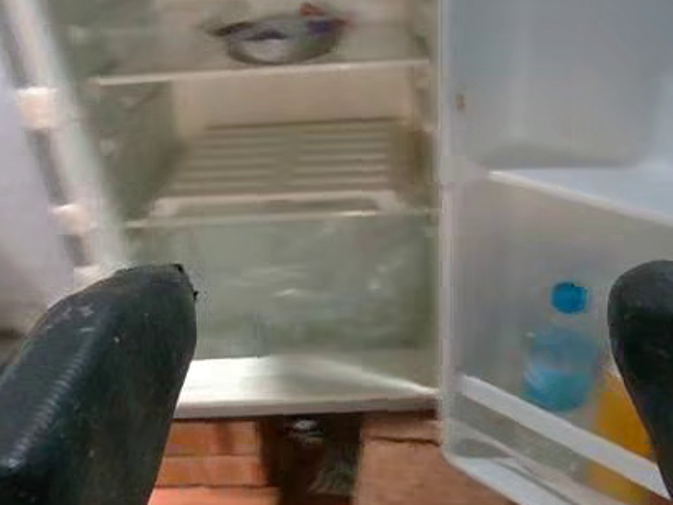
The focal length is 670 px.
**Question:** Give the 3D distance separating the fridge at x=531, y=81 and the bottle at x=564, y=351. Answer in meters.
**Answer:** 0.235 meters

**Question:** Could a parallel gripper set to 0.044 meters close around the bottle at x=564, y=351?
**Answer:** Nope

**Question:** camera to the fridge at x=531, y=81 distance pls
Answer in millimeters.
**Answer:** 538 millimeters

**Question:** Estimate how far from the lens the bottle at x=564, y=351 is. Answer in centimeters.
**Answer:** 59.3 centimeters

